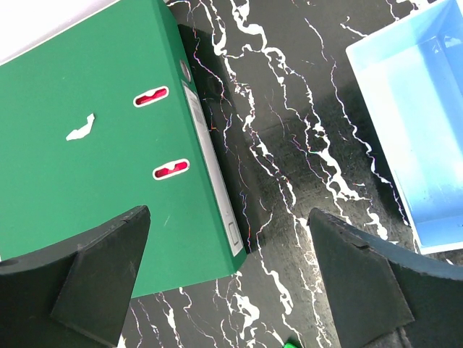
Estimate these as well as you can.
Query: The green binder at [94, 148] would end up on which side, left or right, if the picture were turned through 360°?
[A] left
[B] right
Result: A
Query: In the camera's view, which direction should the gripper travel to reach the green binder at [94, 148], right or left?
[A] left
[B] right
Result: A
